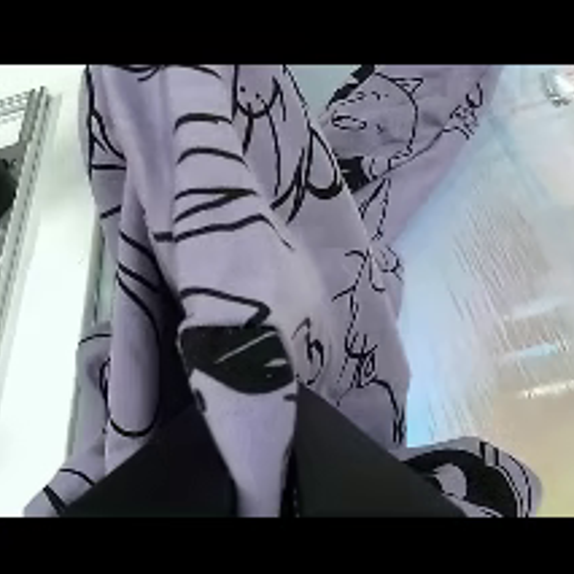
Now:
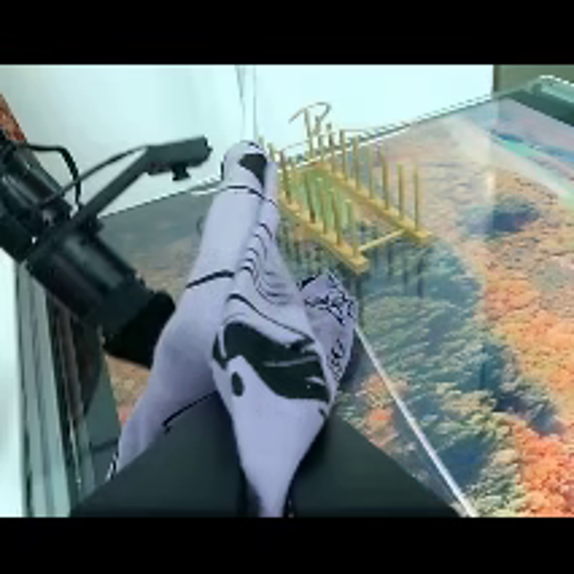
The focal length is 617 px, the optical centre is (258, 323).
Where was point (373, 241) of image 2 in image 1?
out of view
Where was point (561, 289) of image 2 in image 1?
out of view
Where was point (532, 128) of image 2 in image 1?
out of view
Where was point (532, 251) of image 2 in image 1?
out of view
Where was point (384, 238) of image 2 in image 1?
out of view
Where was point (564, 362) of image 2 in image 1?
out of view
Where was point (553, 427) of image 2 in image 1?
out of view
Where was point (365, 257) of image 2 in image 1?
out of view
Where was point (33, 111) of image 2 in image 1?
out of view
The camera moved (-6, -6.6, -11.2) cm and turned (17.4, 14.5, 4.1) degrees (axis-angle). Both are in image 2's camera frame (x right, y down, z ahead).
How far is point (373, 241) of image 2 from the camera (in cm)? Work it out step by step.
In image 1: out of view, so can't triangulate
Depth: about 92.3 cm
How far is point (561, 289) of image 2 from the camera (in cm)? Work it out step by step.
In image 1: out of view, so can't triangulate
Depth: about 76.3 cm
